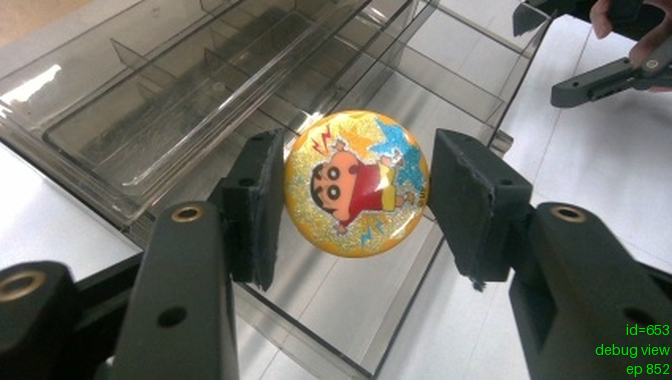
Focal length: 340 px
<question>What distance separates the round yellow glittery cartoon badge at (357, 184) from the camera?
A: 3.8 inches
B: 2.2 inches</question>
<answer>A</answer>
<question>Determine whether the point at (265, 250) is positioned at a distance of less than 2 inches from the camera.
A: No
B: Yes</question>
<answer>A</answer>
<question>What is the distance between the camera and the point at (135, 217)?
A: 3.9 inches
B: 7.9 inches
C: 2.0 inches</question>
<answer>A</answer>
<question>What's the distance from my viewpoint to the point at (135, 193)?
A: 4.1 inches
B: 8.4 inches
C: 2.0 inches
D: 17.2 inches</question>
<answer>A</answer>
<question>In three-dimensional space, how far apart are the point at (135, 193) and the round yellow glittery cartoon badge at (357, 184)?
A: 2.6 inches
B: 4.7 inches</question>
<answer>A</answer>
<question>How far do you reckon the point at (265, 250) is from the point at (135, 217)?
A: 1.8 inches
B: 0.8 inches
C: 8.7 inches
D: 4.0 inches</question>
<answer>A</answer>
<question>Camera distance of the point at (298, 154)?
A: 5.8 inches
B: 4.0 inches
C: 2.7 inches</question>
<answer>B</answer>
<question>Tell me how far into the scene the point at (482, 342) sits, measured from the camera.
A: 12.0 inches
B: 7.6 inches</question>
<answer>B</answer>
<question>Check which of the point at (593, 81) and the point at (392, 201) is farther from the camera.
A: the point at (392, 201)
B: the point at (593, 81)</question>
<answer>B</answer>
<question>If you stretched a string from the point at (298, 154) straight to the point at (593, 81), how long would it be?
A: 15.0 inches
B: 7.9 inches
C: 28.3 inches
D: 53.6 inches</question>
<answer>B</answer>
